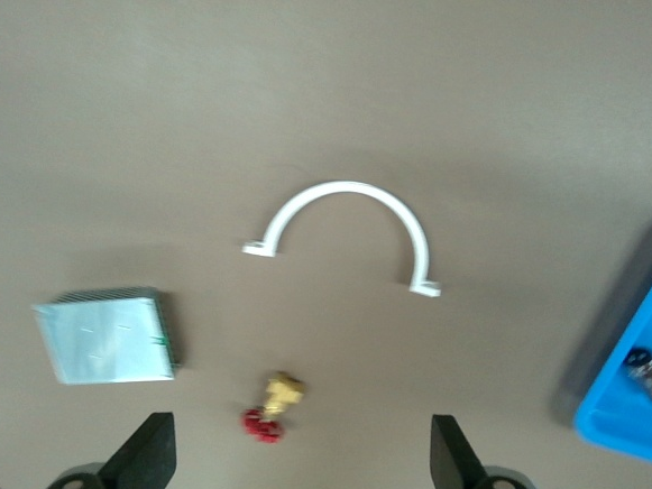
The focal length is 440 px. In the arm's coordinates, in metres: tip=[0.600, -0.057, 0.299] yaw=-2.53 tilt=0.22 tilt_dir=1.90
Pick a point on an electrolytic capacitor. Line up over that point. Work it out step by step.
Electrolytic capacitor: at (642, 363)
Going straight down, the gripper lands at: (337, 248)
Error right in the picture: about 0.315 m
Error up in the picture: about -0.118 m
Picture right, in the arm's axes = (cos(yaw), sin(yaw)) = (cos(-2.53), sin(-2.53)) = (-0.819, -0.574)
Picture up, in the arm's axes = (-sin(yaw), cos(yaw)) = (0.574, -0.819)
Move = error right * picture right + error up * picture up = 0.315 * (-0.819, -0.574) + (-0.118) * (0.574, -0.819) = (-0.326, -0.084) m
Goal = tip + move = (0.600, -0.057) + (-0.326, -0.084) = (0.274, -0.141) m
Distance to move = sqrt((-0.326)^2 + (-0.084)^2) = 0.337 m
Lined up already (within 0.02 m)? 0.337 >= 0.02, so no
